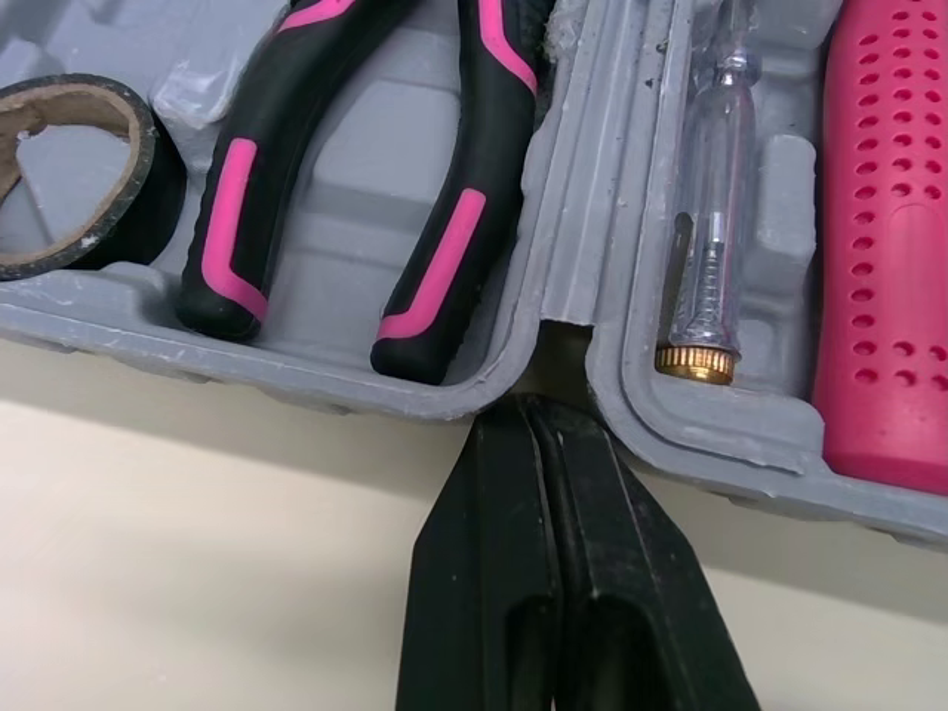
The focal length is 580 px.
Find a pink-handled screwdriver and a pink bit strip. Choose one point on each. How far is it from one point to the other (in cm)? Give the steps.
Pink-handled screwdriver: pixel (883, 344), depth ≈ 8.9 cm
Pink bit strip: pixel (409, 325), depth ≈ 9.2 cm
Offset across the image ≈ 7.3 cm
Depth offset = 9.2 - 8.9 = 0.3 cm
Total distance = √(offset across the image² + depth offset²) = √(7.3² + 0.3²) = 7.3 cm
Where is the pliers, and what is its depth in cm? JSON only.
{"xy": [294, 77], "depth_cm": 11.0}
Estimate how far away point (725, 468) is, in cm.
7.5
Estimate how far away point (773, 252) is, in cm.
10.1
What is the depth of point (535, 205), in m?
0.087
